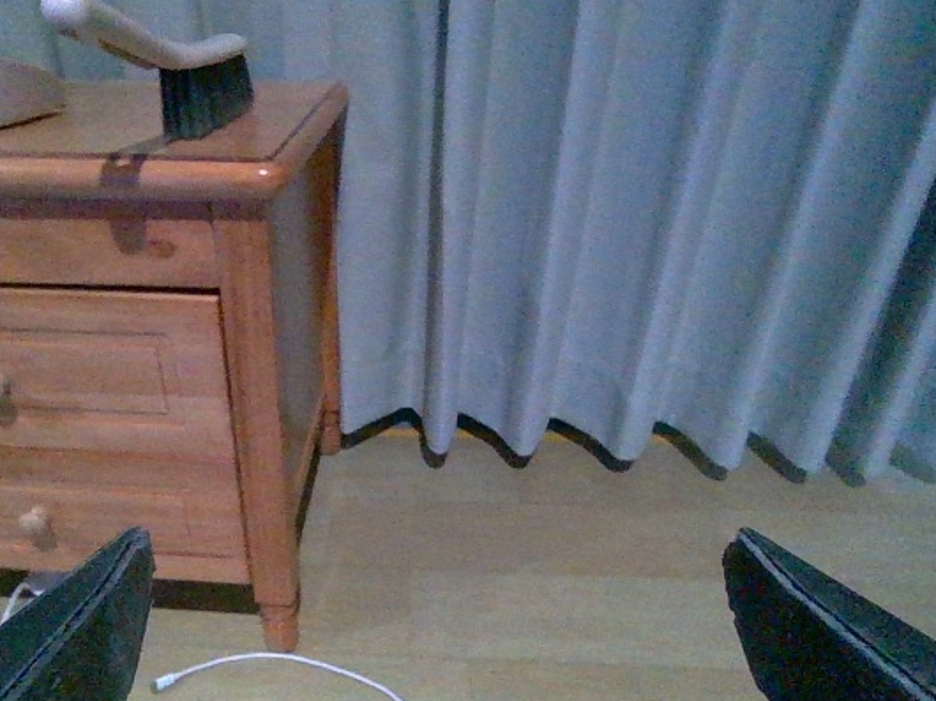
Please report the left/right offset of the nightstand at [253, 318] from the gripper. (Unit: m) Just the number. Use signs: + is right. -0.10
how far in front of the tool tip is the nightstand at [253, 318], along the approach
(Unit: m) Just the number. 0.39
